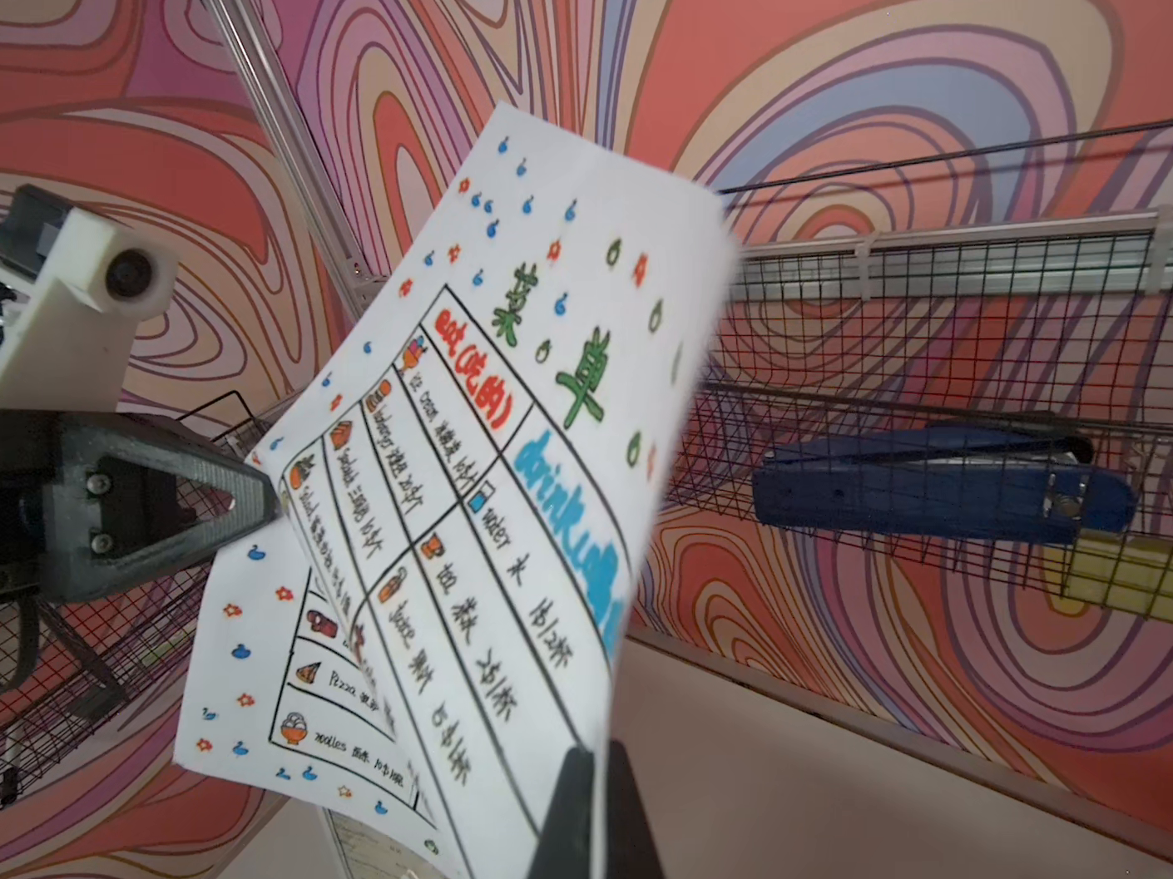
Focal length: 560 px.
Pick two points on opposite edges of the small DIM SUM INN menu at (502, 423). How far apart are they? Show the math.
Actual span ≈ 26.3 cm
Endpoints: (340, 810), (616, 155)
Apparent span = √((616 − 340)² + (810 − 155)²) = 711 px
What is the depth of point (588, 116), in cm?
46.6
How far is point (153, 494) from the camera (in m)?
0.235
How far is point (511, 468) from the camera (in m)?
0.152
